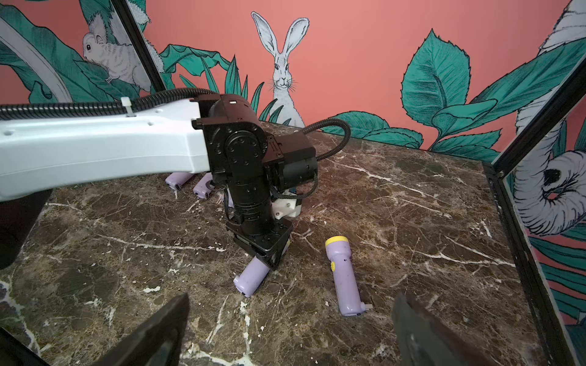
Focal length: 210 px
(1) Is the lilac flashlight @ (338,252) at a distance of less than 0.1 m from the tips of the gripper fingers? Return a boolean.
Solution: false
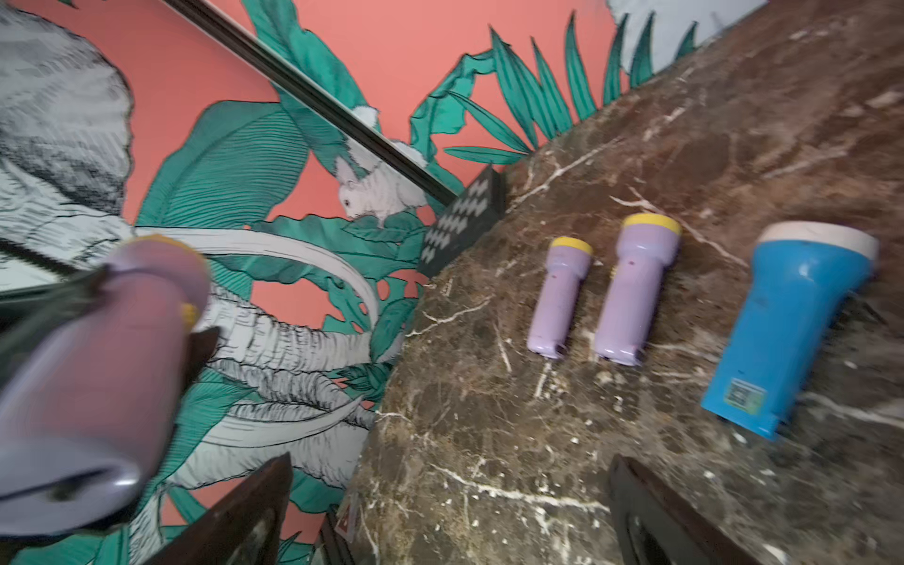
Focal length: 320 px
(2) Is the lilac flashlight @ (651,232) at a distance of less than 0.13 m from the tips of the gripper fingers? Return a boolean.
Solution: false
